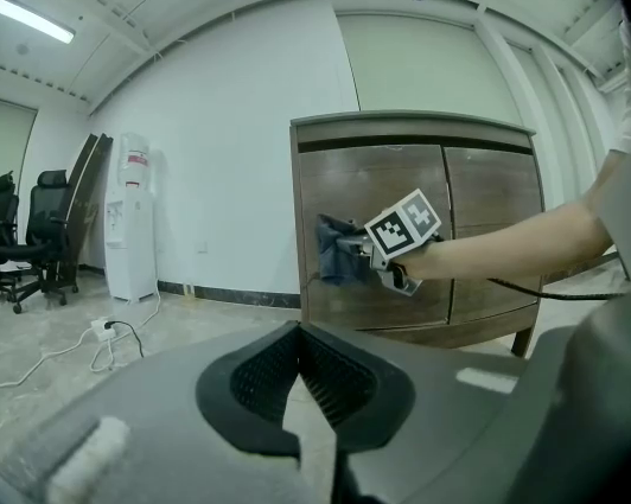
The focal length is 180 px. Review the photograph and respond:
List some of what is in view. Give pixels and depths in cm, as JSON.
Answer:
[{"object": "cloth", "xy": [333, 253], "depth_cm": 38.1}]

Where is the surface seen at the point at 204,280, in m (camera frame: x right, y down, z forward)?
(-0.739, 0.206, 1.065)

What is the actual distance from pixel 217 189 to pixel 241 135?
1.237 feet

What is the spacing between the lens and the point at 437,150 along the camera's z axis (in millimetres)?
361

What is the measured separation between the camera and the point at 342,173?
0.391m

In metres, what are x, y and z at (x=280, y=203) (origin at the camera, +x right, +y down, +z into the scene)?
(-0.192, -0.270, 0.950)

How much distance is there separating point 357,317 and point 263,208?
77.9 cm

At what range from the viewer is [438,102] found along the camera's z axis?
887mm

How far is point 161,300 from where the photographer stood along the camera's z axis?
0.965 meters

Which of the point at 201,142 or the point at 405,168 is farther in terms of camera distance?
the point at 201,142

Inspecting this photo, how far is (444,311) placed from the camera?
1.339 ft

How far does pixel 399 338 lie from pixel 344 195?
0.382 m

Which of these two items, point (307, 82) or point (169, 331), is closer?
point (169, 331)

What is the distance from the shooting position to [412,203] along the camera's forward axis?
0.763 ft

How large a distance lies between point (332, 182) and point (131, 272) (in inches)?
54.47

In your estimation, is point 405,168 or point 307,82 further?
point 307,82

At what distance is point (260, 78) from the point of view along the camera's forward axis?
0.857m

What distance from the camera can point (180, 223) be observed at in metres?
1.039
